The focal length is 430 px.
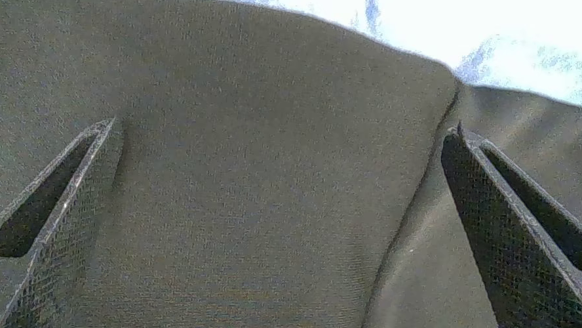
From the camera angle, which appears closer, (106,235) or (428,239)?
(106,235)

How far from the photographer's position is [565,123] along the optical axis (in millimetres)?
219

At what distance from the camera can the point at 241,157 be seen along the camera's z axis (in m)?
0.154

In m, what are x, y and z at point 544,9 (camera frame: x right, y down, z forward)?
(0.132, -0.081, 0.231)

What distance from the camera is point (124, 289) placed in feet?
0.455

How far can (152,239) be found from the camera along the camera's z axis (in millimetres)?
143

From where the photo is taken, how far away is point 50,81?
131 mm

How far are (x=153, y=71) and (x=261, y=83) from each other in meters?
0.039

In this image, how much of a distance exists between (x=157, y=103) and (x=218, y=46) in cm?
3.0

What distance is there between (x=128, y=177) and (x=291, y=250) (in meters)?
0.066

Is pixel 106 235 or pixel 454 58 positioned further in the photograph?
pixel 454 58

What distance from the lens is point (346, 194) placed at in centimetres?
17.0

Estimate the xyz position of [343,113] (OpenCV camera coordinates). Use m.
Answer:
(0.020, -0.020, 0.167)

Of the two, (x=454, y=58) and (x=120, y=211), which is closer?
(x=120, y=211)

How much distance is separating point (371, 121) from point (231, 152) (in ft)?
0.191

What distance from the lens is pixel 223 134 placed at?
5.97 inches

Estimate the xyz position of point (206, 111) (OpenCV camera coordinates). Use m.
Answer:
(-0.031, -0.019, 0.149)

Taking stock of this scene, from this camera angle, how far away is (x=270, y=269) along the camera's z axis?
158 mm

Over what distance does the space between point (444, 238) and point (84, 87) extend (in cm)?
15.6

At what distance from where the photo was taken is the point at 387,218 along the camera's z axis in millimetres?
177

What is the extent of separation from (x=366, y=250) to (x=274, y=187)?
4.7cm
